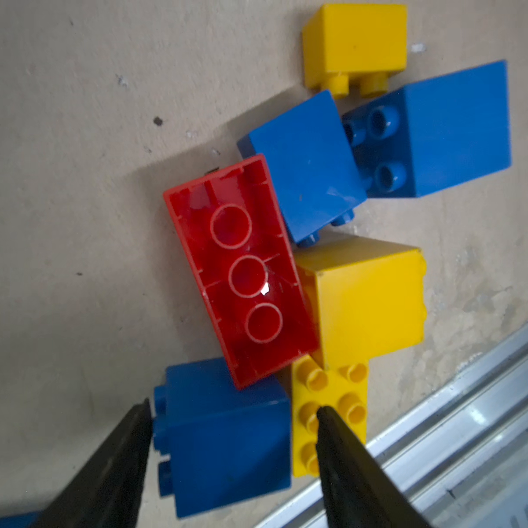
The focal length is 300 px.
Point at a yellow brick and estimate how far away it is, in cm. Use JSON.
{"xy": [353, 35], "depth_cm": 9.7}
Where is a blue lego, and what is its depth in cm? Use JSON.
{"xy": [221, 430], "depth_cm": 9.0}
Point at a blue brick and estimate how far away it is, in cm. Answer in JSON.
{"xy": [303, 145], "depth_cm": 9.8}
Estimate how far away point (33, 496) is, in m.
0.113
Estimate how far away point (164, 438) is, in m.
0.089
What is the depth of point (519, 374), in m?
0.164
